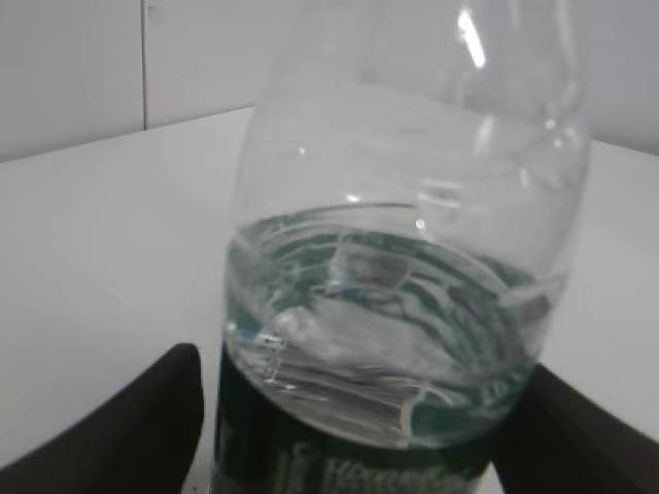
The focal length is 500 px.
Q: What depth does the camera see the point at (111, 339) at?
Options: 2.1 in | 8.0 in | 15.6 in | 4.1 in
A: 8.0 in
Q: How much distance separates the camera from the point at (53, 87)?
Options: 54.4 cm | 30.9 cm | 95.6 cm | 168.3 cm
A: 30.9 cm
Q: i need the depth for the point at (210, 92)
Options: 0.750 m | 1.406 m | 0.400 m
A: 0.400 m
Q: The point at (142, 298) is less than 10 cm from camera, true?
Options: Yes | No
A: No
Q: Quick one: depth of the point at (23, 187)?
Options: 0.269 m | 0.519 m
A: 0.269 m
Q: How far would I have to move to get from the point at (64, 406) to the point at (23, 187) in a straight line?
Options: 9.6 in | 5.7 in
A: 5.7 in
